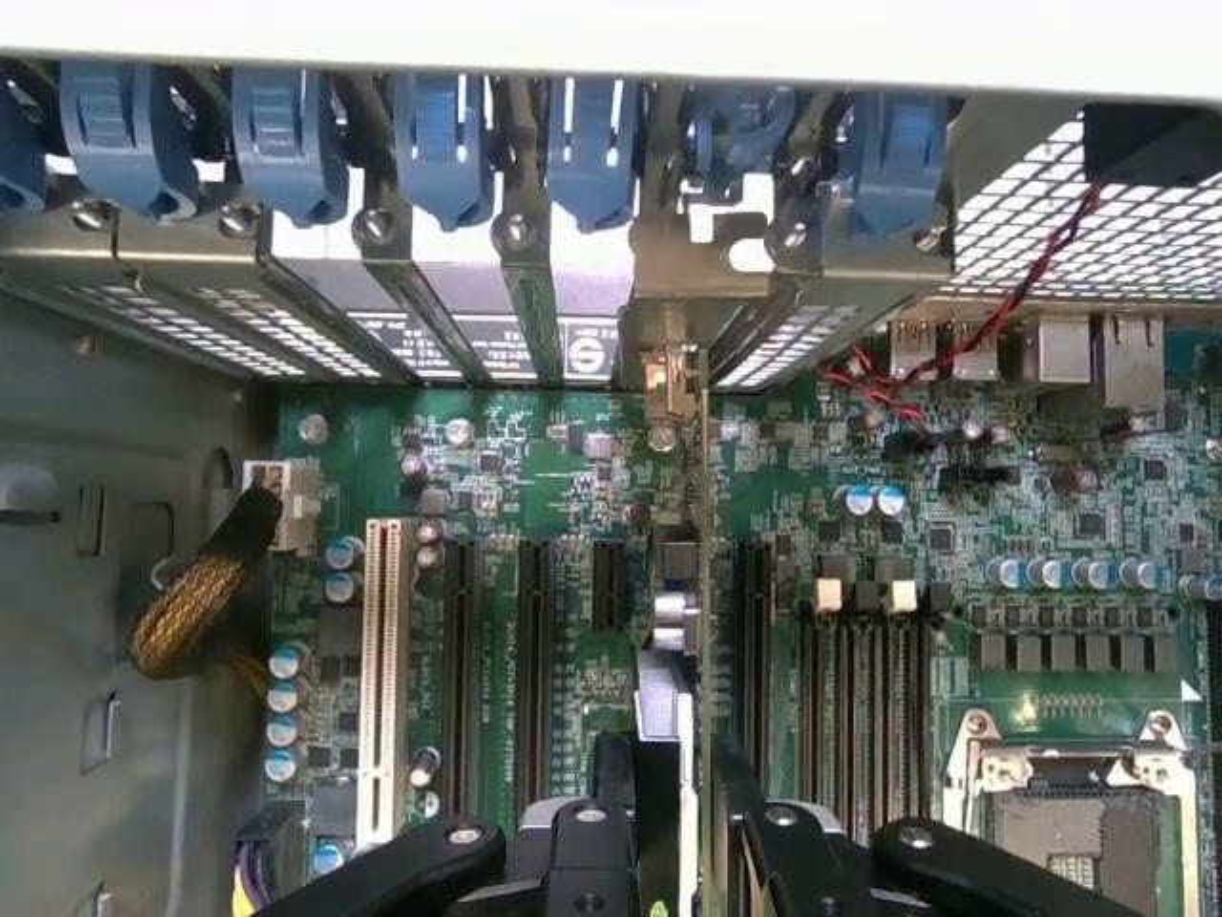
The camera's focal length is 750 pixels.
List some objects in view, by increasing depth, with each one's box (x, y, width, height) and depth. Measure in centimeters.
1. blue plastic latch: [59, 61, 140, 159], 9.3 cm
2. blue plastic latch: [546, 78, 94, 155], 9.4 cm
3. blue plastic latch: [231, 67, 118, 160], 9.4 cm
4. blue plastic latch: [391, 75, 102, 156], 9.5 cm
5. blue plastic latch: [840, 94, 109, 145], 9.7 cm
6. blue plastic latch: [691, 88, 105, 115], 10.0 cm
7. white expansion slot: [355, 518, 59, 330], 19.9 cm
8. blue silver capacitor: [311, 839, 42, 38], 20.1 cm
9. blue silver capacitor: [265, 676, 44, 38], 20.3 cm
10. blue silver capacitor: [267, 640, 42, 40], 20.3 cm
11. blue silver capacitor: [325, 571, 38, 35], 20.7 cm
12. blue silver capacitor: [325, 535, 40, 36], 20.8 cm
13. black memory slot: [441, 541, 42, 275], 21.1 cm
14. black memory slot: [516, 541, 40, 269], 21.2 cm
15. black memory slot: [735, 543, 38, 244], 21.3 cm
16. blue silver capacitor: [834, 483, 40, 35], 21.3 cm
17. blue silver capacitor: [873, 485, 34, 35], 21.3 cm
18. black memory slot: [590, 539, 38, 91], 21.4 cm
19. green motherboard: [267, 382, 955, 533], 22.0 cm

